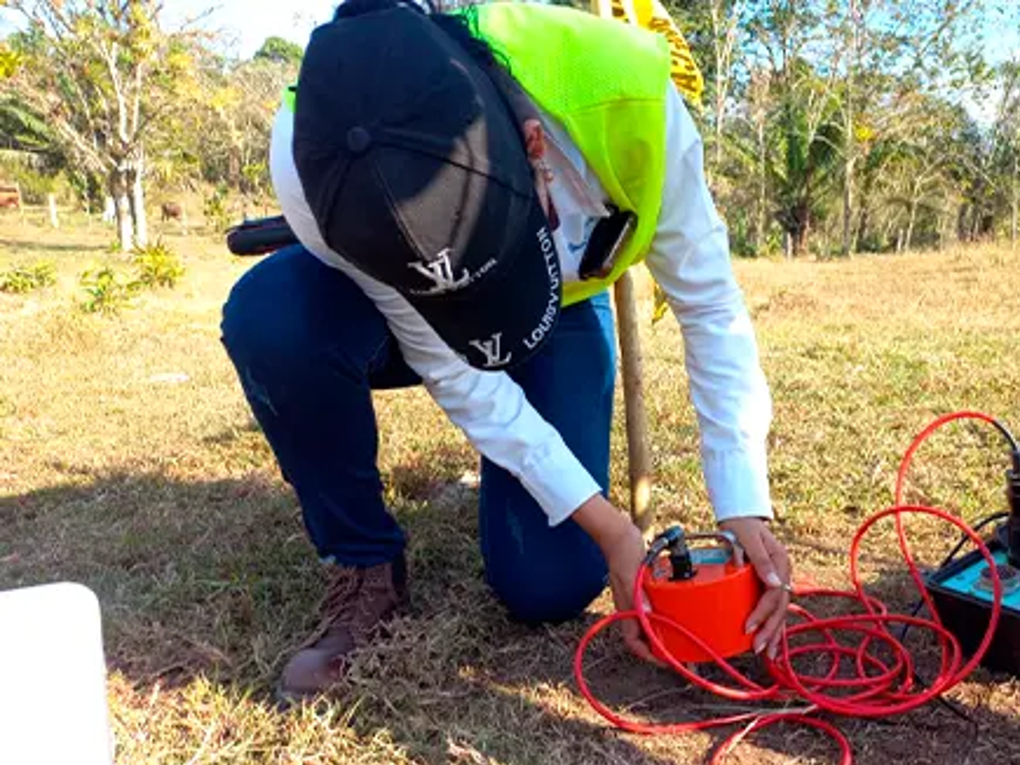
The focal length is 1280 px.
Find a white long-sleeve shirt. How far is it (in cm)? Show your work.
Pixel: (688, 301)
Endpoints: (280, 202), (767, 395)
Size in the image = sqrt((767 - 280)**2 + (395 - 202)**2) = 524 px
True size ~ 67.8 cm
Depth = focal length * true size / size in the image = 1280 * 67.8 / 524 = 165.6 cm
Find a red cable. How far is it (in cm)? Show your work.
Pixel: (791, 684)
Endpoints: (627, 730), (997, 576)
Size in the image = sqrt((997 - 627)**2 + (730 - 576)**2) = 401 px
True size ~ 49.5 cm
Depth = focal length * true size / size in the image = 1280 * 49.5 / 401 = 158.0 cm
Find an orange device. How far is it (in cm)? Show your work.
Pixel: (702, 594)
Endpoints: (681, 529), (721, 655)
Size in the image = sqrt((721 - 681)**2 + (655 - 529)**2) = 132 px
True size ~ 15.7 cm
Depth = focal length * true size / size in the image = 1280 * 15.7 / 132 = 152.2 cm
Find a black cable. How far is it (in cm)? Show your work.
Pixel: (950, 559)
Endpoints: (901, 641), (1004, 510)
Size in the image = sqrt((1004 - 901)**2 + (641 - 510)**2) = 167 px
True size ~ 24.8 cm
Depth = focal length * true size / size in the image = 1280 * 24.8 / 167 = 190.1 cm
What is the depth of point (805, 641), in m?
1.74
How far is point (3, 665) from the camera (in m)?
0.88
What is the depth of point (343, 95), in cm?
120.3
